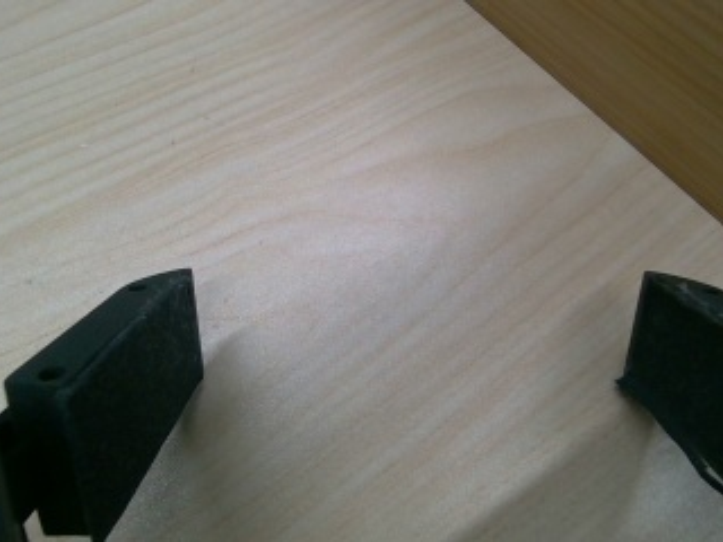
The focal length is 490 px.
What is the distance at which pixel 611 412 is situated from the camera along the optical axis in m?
0.094

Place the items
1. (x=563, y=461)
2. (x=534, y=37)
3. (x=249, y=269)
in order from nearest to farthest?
(x=563, y=461) → (x=249, y=269) → (x=534, y=37)

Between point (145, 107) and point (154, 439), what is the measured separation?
9.6 centimetres

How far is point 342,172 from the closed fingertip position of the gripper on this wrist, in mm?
37

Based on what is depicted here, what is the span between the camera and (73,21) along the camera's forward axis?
0.500 feet

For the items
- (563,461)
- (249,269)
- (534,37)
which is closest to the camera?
(563,461)

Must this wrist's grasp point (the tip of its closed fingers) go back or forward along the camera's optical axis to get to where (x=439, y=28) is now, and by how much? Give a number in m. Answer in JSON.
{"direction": "forward", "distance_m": 0.033}

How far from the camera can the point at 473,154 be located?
124 mm

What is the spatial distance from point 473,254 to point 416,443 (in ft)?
0.143

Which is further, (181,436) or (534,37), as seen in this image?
(534,37)

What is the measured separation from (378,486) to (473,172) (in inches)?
2.98

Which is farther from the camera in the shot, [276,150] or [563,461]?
[276,150]

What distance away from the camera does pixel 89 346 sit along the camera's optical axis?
0.065 m

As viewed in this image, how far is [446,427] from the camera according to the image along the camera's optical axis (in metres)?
0.094

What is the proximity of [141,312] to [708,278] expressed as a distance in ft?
0.375

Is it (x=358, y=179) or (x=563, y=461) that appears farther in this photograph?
(x=358, y=179)

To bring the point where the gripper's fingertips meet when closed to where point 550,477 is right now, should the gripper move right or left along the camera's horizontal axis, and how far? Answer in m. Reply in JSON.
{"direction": "right", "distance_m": 0.022}

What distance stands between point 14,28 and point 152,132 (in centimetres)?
6.7

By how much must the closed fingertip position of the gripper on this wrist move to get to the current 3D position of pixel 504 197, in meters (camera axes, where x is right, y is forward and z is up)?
(0.022, 0.004, 0.025)

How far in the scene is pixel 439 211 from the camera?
116mm

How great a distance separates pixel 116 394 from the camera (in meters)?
0.066

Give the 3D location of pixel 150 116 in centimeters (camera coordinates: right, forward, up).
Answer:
(-5.7, 13.3, 4.2)

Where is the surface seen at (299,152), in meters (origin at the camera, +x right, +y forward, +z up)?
(-0.016, 0.126, 0.030)

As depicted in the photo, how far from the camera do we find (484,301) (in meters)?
0.106

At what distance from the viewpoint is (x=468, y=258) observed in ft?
0.362

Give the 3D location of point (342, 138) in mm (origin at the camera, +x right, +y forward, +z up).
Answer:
(-5, 128, 34)

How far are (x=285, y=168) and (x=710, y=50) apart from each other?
9.5cm
